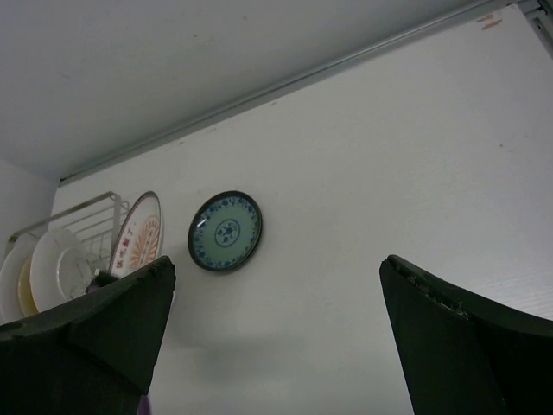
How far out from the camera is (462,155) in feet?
1.61

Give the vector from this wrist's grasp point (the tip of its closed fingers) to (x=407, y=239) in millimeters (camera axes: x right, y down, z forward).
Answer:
(189, 11, 330)

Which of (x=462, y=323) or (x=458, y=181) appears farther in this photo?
(x=458, y=181)

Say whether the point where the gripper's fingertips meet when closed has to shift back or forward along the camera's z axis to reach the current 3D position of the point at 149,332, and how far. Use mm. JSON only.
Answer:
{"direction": "back", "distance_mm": 29}

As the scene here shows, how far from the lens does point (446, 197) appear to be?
0.48 m

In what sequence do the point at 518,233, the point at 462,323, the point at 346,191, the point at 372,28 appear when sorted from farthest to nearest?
1. the point at 372,28
2. the point at 346,191
3. the point at 518,233
4. the point at 462,323

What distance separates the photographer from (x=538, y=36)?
514mm

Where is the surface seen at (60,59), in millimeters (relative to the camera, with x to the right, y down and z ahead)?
(-418, -304, 655)

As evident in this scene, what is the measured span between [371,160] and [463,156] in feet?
0.43

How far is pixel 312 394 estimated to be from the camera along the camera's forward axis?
1.500 feet

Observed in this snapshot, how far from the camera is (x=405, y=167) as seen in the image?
52.0 centimetres

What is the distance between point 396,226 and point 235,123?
0.40 metres

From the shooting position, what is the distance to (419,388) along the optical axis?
10.8 centimetres

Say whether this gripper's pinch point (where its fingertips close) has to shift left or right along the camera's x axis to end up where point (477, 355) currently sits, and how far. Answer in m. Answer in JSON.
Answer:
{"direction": "right", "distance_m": 0.048}

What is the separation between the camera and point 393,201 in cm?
50.7

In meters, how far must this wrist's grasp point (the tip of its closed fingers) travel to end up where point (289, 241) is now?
0.41

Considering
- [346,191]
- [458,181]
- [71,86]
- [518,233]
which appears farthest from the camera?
[71,86]

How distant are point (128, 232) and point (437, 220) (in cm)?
44.5

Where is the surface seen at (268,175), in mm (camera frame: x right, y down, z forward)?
(-13, -73, 625)

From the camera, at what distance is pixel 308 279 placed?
0.52m

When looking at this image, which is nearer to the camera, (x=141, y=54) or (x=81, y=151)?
(x=141, y=54)

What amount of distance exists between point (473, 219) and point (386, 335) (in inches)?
7.70

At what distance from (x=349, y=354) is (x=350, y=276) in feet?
0.34

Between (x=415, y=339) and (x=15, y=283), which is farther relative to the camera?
(x=15, y=283)

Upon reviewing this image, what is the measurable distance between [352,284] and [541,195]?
27.0 cm

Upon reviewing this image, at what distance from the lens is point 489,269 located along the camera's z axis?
0.42m

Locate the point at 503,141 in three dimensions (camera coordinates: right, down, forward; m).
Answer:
(0.325, -0.105, 0.473)
